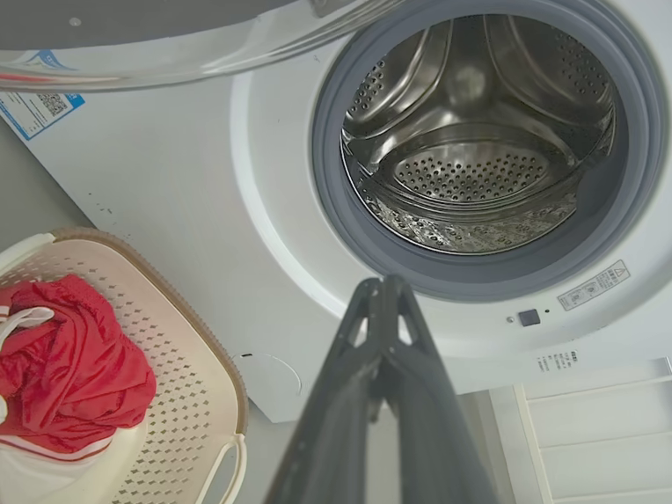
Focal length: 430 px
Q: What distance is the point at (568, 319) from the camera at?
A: Around 49.3cm.
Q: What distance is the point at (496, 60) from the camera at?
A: Around 69.5cm.
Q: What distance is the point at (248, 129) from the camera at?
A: Around 46.6cm.
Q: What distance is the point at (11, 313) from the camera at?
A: Around 42.1cm.
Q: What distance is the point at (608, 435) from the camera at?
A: Around 161.1cm.
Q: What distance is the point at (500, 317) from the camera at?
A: Around 52.0cm.
